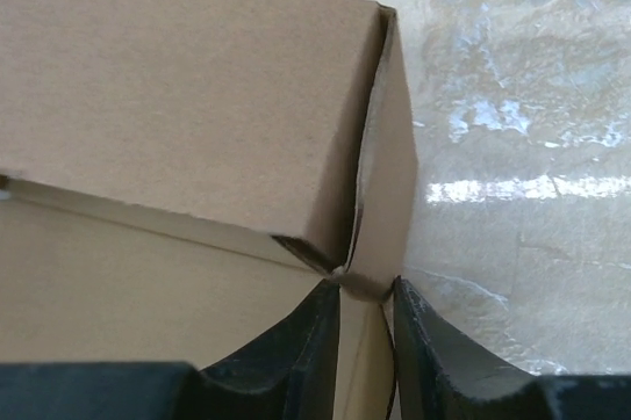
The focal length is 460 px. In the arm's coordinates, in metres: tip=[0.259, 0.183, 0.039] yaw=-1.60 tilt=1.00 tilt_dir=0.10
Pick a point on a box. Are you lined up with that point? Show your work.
Box: pixel (187, 101)
Where the gripper would land if lowered vertically: (378, 289)
Offset right in the image ~ -0.022 m
Offset up in the image ~ 0.037 m
Image right, in the arm's axes = (cos(yaw), sin(yaw)) = (cos(-1.60), sin(-1.60)) = (-0.029, -1.000)
Image up, in the arm's axes = (-sin(yaw), cos(yaw)) = (1.000, -0.029)
Move = offset right * image right + offset up * image up = -0.022 * (-0.029, -1.000) + 0.037 * (1.000, -0.029) = (0.038, 0.021) m
New position = tip + move = (0.259, 0.183) + (0.038, 0.021) = (0.297, 0.204) m
Length of the move = sqrt(0.038**2 + 0.021**2) = 0.043 m
Lined up (within 0.02 m)? 0.043 >= 0.02, so no
